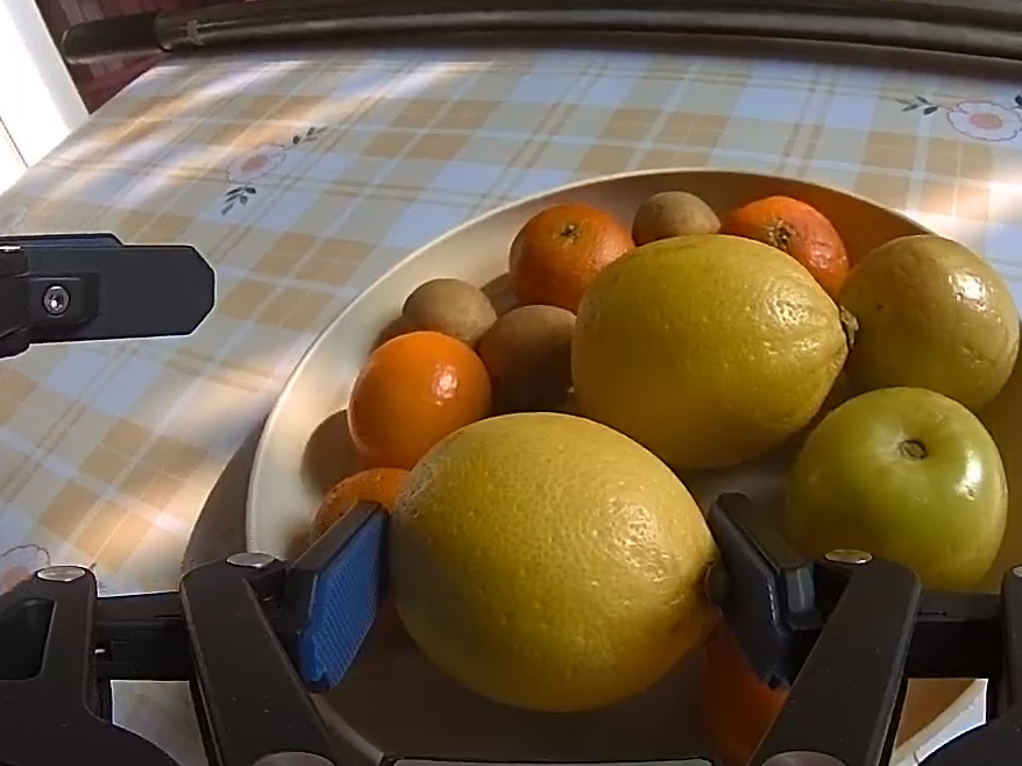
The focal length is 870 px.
If a torch held at the camera lights two identical objects, which ends up lit more weakly, the lemon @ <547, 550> or the orange @ <418, 387>?
the orange

If you slide a sheet of paper up over the printed photo from its bottom edge, which of the brown kiwi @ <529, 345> or the lemon gets hidden first?
the lemon

If you set aside whichever of the orange @ <418, 387> and the lemon is farther from the camera, is the lemon what remains?
yes

